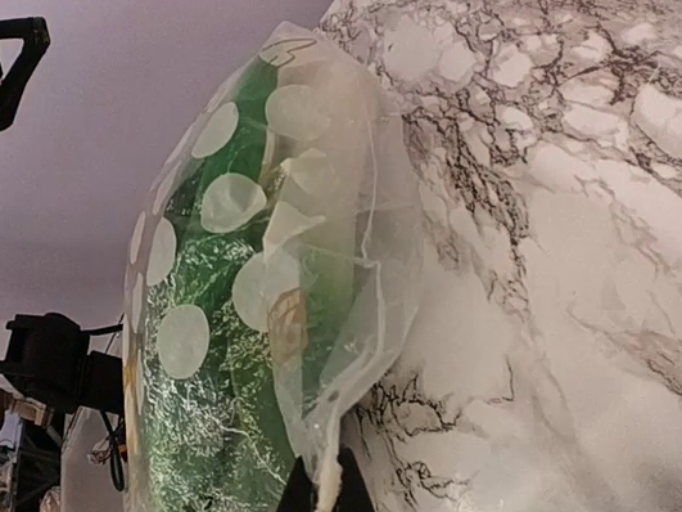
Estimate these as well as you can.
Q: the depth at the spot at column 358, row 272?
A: 17.3 centimeters.
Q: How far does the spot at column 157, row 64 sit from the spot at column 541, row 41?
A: 43.7 centimeters.
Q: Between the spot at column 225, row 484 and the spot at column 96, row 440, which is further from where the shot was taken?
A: The spot at column 96, row 440.
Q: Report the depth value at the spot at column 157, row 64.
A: 46.2 centimeters.
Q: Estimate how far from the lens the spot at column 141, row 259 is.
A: 18.8 centimeters.
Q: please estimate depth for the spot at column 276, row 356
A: 15.2 centimeters.
